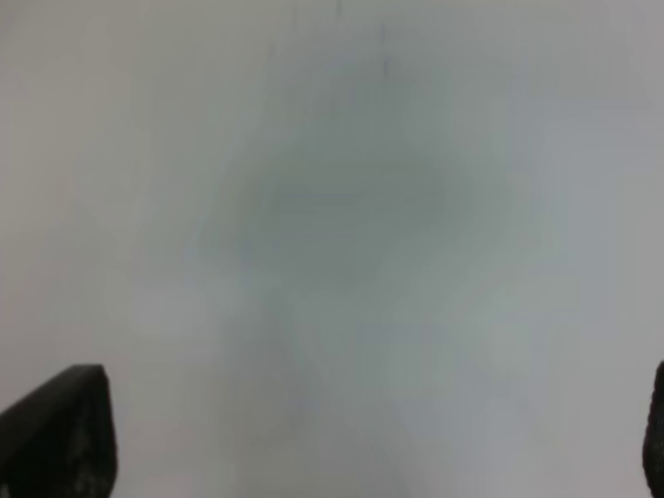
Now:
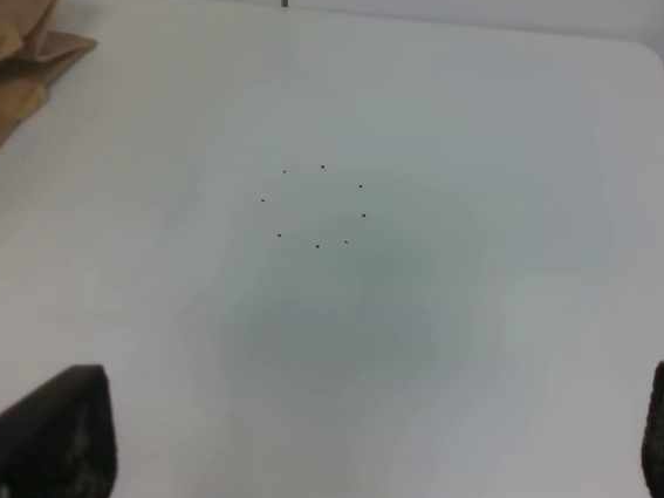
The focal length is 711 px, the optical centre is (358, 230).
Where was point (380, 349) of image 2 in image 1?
[398, 212]
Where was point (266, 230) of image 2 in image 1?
[270, 73]
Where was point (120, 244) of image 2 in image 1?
[106, 90]
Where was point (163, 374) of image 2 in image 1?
[163, 240]
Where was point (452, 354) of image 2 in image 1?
[478, 217]
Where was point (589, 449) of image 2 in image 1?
[623, 320]
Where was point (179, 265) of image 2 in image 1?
[174, 115]
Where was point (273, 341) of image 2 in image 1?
[281, 204]
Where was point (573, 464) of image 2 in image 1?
[604, 336]
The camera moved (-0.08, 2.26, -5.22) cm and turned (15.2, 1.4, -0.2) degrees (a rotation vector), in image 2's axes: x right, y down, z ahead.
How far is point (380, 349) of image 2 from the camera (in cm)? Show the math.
Same point in image 1: (398, 212)
Lens distortion: small
Without the rotation = (398, 212) rotated by (-15.2, -1.4, 0.2) degrees = (381, 404)
Disparity in y = 404 − 349 = 55 px
Pixels from centre = 404 − 230 = 174 px
Depth = (focal length × move down − pixels from centre × move ahead) / disparity = (711 × 2.26 − 174 × (-5.22)) / 55 = (1606.86 − (-908.28)) / 55 = 2515.14 / 55 = 45.7 cm
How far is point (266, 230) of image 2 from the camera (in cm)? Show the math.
Same point in image 1: (270, 73)
Lens distortion: small
Without the rotation = (270, 73) rotated by (-15.2, -1.4, 0.2) degrees = (255, 264)
Disparity in y = 264 − 230 = 34 px
Pixels from centre = 264 − 230 = 34 px
Depth = (focal length × move down − pixels from centre × move ahead) / disparity = (711 × 2.26 − 34 × (-5.22)) / 34 = (1606.86 − (-177.48)) / 34 = 1784.34 / 34 = 52.5 cm
